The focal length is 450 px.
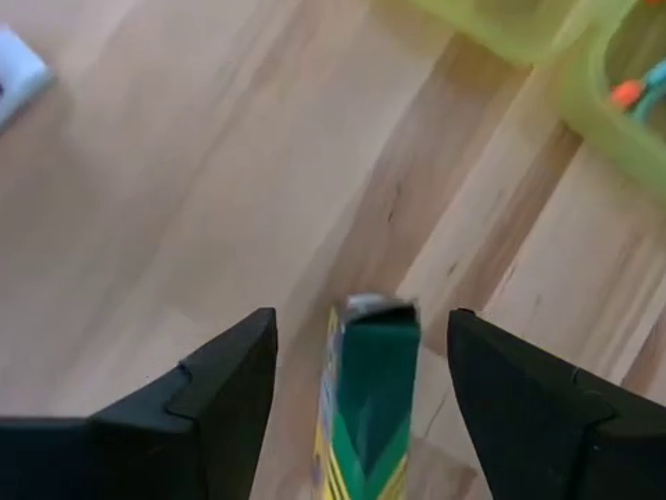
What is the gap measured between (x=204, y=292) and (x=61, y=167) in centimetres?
8.5

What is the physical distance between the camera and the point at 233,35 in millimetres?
213

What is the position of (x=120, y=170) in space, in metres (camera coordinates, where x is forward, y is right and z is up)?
(0.204, -0.097, 0.036)

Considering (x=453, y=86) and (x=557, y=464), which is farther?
(x=453, y=86)

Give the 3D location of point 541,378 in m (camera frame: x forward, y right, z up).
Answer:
(0.071, 0.033, -0.020)

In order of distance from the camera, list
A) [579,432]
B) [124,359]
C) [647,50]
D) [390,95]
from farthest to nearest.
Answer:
[647,50], [390,95], [124,359], [579,432]

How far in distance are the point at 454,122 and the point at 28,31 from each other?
0.203 m

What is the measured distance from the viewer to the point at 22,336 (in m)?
0.197

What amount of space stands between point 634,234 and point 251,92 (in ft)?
0.709

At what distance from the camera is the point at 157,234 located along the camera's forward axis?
207mm

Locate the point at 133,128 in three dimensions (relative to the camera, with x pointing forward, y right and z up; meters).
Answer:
(0.205, -0.092, 0.056)

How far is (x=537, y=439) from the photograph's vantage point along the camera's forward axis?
70mm

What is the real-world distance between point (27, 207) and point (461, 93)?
0.214m

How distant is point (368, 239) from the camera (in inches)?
8.75

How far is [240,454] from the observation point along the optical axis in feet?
0.250

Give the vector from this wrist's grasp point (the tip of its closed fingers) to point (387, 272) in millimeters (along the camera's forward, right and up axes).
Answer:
(114, 18, 9)

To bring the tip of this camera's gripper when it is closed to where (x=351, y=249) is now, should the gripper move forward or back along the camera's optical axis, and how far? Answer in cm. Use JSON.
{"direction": "forward", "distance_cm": 11.1}

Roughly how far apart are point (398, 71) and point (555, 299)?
5.65 inches

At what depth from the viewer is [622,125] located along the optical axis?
21.9cm

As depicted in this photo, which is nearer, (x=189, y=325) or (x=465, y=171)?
(x=189, y=325)

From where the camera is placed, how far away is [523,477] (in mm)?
74

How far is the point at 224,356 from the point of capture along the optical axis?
0.078m

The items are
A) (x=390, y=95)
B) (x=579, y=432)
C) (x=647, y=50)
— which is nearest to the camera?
(x=579, y=432)

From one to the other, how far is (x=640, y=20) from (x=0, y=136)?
0.329m

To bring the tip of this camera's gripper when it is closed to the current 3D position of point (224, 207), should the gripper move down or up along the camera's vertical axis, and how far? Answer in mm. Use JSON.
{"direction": "up", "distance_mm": 40}

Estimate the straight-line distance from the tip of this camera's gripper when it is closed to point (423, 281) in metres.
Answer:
0.122

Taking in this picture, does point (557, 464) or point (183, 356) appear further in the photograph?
point (183, 356)
